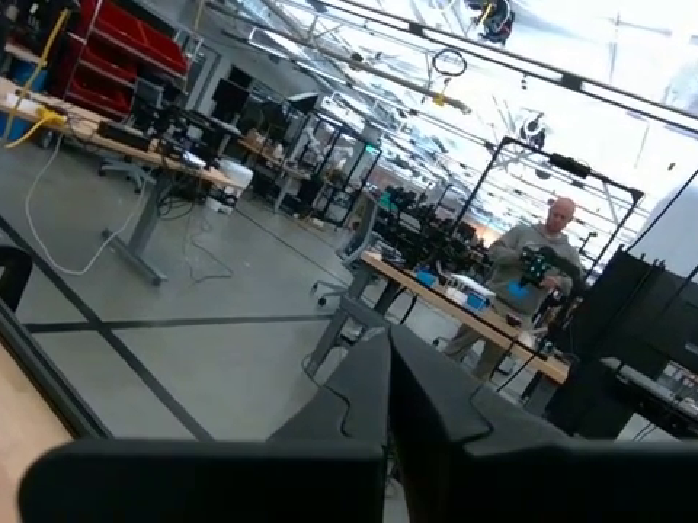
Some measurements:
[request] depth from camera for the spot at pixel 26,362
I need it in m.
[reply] 0.50
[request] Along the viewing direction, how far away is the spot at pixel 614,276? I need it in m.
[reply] 2.47
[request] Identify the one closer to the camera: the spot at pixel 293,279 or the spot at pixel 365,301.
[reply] spot at pixel 365,301
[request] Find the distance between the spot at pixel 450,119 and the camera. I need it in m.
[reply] 4.97
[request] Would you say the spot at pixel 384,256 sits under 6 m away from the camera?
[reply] yep
